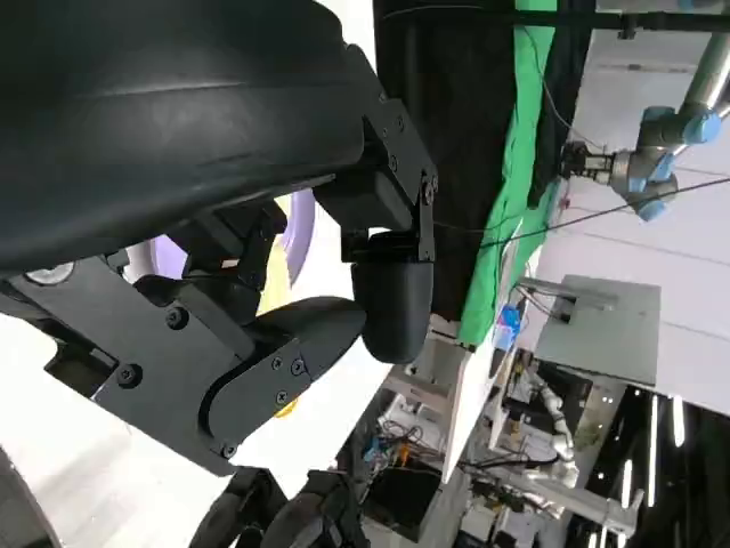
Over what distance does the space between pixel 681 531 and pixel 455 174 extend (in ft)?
12.994

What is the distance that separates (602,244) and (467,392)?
0.951 meters

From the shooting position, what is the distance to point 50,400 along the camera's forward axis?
0.295 m

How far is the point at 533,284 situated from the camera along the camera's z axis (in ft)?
4.285

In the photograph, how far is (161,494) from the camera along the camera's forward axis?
15.71 inches

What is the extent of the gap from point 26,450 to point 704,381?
2.127m

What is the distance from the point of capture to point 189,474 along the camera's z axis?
42.6cm

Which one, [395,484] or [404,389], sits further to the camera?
[395,484]

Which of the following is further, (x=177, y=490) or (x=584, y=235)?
(x=584, y=235)

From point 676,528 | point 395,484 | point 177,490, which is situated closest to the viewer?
point 177,490

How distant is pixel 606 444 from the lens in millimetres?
4087

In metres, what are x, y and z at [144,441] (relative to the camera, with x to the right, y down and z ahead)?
(-0.188, 0.138, 0.370)

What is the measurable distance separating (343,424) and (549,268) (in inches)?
57.19

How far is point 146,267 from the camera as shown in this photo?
1.106ft

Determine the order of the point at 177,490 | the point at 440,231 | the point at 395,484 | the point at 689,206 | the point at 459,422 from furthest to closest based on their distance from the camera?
the point at 395,484
the point at 689,206
the point at 459,422
the point at 440,231
the point at 177,490

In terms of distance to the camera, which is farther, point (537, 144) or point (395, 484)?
point (395, 484)

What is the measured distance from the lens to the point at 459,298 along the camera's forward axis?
1.057m

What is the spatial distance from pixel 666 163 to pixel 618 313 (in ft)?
1.610

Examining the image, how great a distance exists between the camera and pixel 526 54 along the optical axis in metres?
0.807

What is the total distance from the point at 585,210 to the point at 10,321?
1.833 meters

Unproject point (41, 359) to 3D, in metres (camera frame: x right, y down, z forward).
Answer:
(-0.211, 0.054, 0.285)

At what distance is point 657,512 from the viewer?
3.689m

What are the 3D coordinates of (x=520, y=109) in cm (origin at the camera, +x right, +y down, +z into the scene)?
(28.7, -32.2, 86.0)
